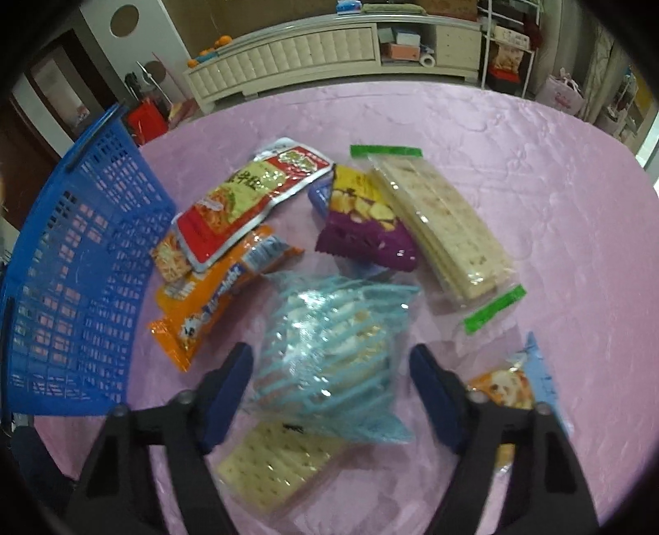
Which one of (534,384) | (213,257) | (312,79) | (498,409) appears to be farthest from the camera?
(312,79)

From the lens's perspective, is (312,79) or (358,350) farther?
(312,79)

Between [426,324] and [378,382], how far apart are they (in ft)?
0.181

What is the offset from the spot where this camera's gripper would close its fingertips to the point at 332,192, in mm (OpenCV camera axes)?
(0, -85, 6)

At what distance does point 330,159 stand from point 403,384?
7.00 inches

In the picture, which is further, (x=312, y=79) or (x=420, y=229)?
(x=312, y=79)

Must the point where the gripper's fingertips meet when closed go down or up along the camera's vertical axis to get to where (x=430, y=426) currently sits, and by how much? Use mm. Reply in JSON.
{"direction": "down", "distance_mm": 41}

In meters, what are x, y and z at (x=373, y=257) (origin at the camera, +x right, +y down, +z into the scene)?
(0.022, -0.011, 0.126)

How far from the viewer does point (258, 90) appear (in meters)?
1.120

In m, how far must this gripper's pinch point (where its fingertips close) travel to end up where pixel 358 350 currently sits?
0.037

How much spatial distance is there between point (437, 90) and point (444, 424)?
0.339 m

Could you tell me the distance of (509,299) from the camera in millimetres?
116

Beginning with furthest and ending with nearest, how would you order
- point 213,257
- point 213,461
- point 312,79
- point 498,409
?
point 312,79, point 213,257, point 213,461, point 498,409

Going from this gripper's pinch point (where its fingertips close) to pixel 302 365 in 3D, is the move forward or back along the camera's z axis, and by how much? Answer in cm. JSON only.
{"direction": "back", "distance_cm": 3.7}

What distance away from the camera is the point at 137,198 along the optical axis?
152 millimetres

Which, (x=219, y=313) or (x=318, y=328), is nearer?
(x=318, y=328)

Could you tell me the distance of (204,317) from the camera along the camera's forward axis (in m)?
0.125

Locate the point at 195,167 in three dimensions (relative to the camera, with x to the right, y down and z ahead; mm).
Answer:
(-155, -128, 238)

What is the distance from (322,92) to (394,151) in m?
0.190

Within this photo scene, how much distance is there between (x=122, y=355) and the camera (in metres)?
0.143

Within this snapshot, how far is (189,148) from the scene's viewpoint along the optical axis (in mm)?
265

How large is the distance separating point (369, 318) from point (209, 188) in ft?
0.667

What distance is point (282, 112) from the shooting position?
0.823ft

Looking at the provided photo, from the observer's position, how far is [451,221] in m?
0.128

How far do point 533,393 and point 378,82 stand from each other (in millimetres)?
357

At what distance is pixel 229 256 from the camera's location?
0.140 meters

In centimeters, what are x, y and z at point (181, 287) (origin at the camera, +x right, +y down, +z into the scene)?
(-11.1, 0.6, 16.4)
